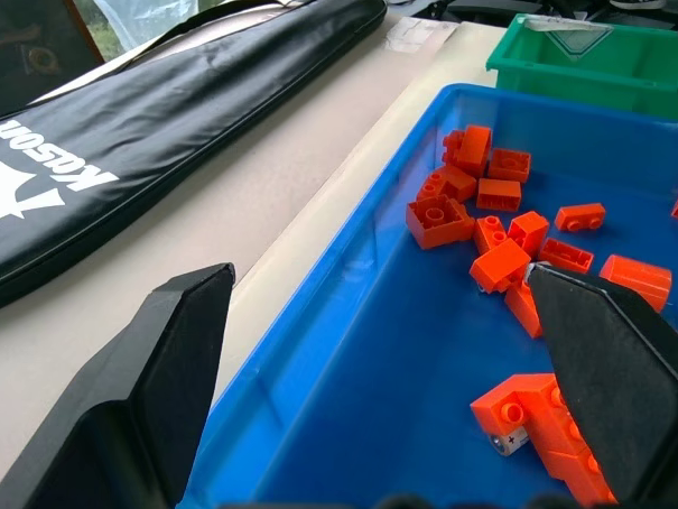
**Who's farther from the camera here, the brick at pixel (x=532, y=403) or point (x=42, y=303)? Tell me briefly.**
My answer is point (x=42, y=303).

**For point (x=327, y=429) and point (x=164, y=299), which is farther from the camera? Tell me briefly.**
Point (x=327, y=429) is further.

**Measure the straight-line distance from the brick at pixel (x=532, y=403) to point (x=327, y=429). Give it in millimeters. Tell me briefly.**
93 millimeters

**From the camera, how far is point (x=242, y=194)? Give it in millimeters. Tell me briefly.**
About 329 millimeters.

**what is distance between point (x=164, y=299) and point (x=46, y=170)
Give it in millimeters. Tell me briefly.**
289 millimeters or so.

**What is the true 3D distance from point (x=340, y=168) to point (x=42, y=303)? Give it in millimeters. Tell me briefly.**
approx 218 millimeters

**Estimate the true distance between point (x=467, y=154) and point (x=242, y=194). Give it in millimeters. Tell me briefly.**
Straight line: 167 millimeters.

